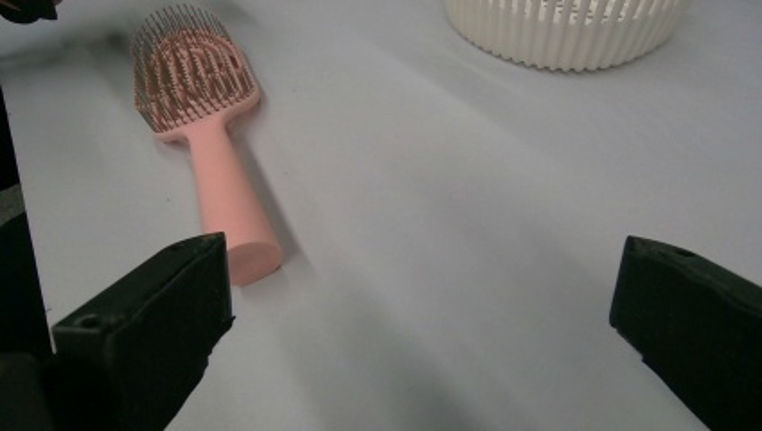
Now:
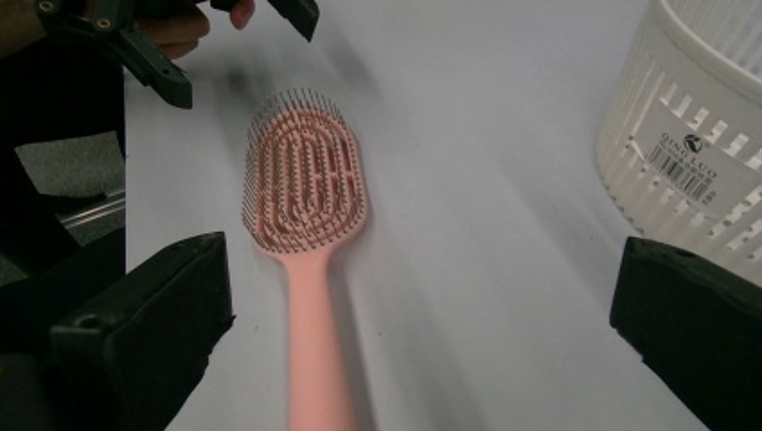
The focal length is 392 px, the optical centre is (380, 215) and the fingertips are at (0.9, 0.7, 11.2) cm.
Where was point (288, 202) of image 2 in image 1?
[181, 95]
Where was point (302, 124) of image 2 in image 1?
[188, 42]
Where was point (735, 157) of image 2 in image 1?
out of view
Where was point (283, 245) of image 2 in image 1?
[179, 123]
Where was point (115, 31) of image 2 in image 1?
out of view
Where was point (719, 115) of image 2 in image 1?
out of view
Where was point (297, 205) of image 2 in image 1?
[190, 95]
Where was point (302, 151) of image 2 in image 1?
[190, 62]
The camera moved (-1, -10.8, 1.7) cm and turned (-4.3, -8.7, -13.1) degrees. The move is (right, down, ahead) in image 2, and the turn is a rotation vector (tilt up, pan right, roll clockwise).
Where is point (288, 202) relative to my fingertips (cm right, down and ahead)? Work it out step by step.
Same point in image 1: (181, 95)
Lens distortion: small
Without the rotation = (181, 95) rotated by (4.3, 8.7, 13.1) degrees = (280, 35)
Disparity in y = 35 - 202 = -167 px
Pixels from centre = 35 - 215 = -180 px
Depth = (focal length × move down - pixels from centre × move ahead) / disparity = (392 × (-10.8) - (-180) × 1.7) / (-167) = (-4233.6 - (-306)) / (-167) = -3927.6 / (-167) = 23.5 cm
Right of the camera = (x - centre x) × depth / focal length = (288 - 380) × 23.5 / 392 = -5.5 cm
Down from the camera = (y - centre y) × depth / focal length = (202 - 215) × 23.5 / 392 = -0.8 cm
From the fingertips = (right, down, depth) - fingertips = (-5.5, -0.8, 23.5) - (0.9, 0.7, 11.2) = (-6.4, -1.5, 12.3) cm
Between the fingers? no
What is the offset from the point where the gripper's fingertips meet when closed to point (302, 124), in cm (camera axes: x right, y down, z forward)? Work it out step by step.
Same point in image 1: (188, 42)
Lens distortion: small
Without the rotation = (188, 42) rotated by (4.3, 8.7, 13.1) degrees = (297, -16)
Disparity in y = -16 - 124 = -140 px
Pixels from centre = -16 - 215 = -231 px
Depth = (focal length × move down - pixels from centre × move ahead) / disparity = (392 × (-10.8) - (-231) × 1.7) / (-140) = (-4233.6 - (-392.7)) / (-140) = -3840.9 / (-140) = 27.4 cm
Right of the camera = (x - centre x) × depth / focal length = (302 - 380) × 27.4 / 392 = -5.5 cm
Down from the camera = (y - centre y) × depth / focal length = (124 - 215) × 27.4 / 392 = -6.4 cm
From the fingertips = (right, down, depth) - fingertips = (-5.5, -6.4, 27.4) - (0.9, 0.7, 11.2) = (-6.4, -7.1, 16.2) cm
Between the fingers? no
